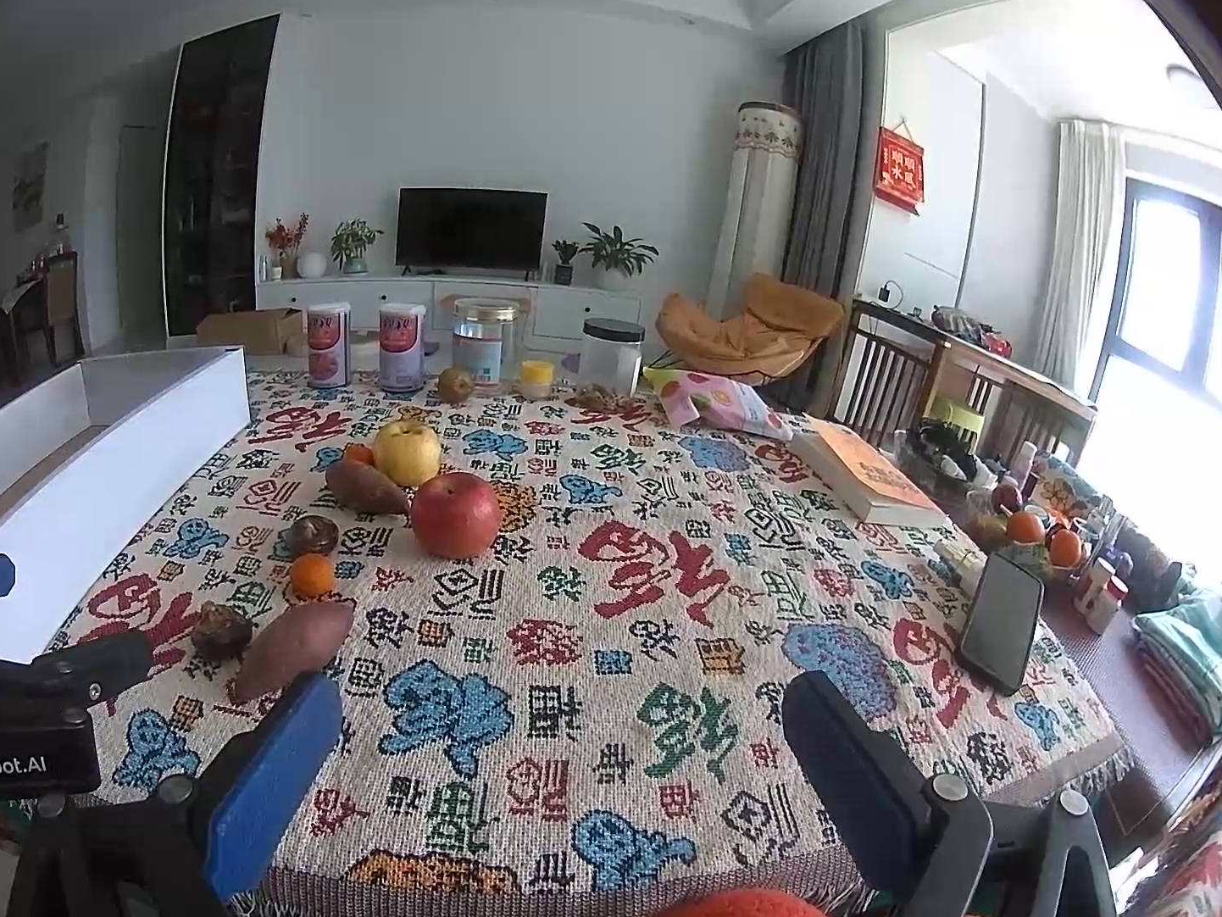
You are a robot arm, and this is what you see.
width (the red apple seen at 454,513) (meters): 0.07
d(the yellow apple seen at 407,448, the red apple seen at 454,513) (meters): 0.12
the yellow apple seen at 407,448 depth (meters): 0.45
